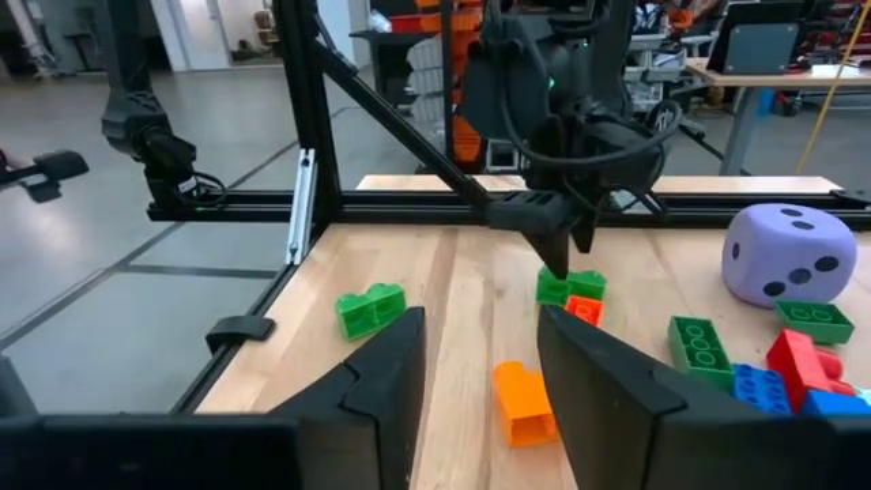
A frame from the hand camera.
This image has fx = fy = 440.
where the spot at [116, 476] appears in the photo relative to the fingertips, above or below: Below
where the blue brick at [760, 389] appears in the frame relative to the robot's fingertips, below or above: Below
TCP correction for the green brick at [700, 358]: Right 194 mm / down 145 mm
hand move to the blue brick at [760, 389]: Right 219 mm / down 149 mm / forward 160 mm
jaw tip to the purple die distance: 410 mm
